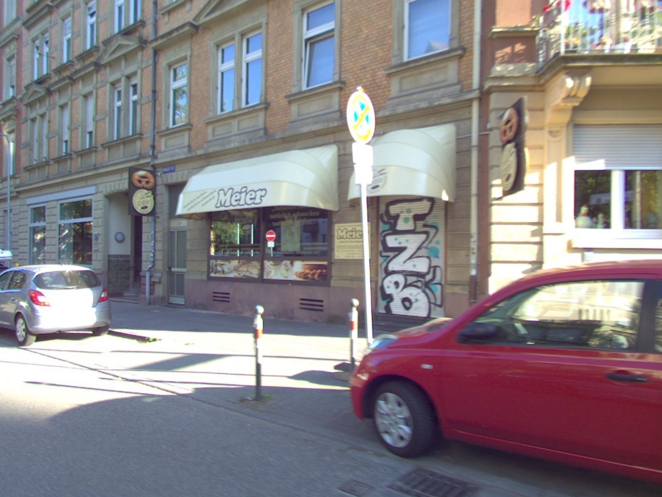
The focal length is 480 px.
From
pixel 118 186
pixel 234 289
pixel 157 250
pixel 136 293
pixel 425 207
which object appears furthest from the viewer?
pixel 136 293

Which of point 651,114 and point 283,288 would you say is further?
point 283,288

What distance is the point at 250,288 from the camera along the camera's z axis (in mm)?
12064

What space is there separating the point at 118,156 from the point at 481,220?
12.6 metres

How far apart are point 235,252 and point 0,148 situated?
59.3ft

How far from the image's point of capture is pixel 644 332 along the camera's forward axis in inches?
131

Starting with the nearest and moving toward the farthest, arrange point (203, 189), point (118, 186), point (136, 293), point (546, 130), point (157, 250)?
1. point (546, 130)
2. point (203, 189)
3. point (157, 250)
4. point (118, 186)
5. point (136, 293)

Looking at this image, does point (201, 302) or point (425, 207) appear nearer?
point (425, 207)

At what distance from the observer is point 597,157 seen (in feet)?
29.2

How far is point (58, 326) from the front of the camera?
27.7 ft

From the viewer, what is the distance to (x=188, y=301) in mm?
13454

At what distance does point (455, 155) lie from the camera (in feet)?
29.8

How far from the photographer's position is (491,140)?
8859 millimetres

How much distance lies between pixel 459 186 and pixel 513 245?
1404 mm

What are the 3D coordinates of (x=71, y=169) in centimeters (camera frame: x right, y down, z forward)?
(-1020, -304, 1804)

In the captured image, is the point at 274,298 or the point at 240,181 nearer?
the point at 240,181

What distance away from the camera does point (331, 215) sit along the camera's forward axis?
10.7 meters

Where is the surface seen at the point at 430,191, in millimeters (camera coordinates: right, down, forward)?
(1659, -934, 8384)

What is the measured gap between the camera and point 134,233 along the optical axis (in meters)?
18.5

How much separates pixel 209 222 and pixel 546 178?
8.21 m

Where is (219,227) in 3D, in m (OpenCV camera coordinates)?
(-3.03, -0.55, 12.89)

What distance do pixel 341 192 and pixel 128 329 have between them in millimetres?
5492

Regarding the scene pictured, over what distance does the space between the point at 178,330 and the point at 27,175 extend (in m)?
15.5
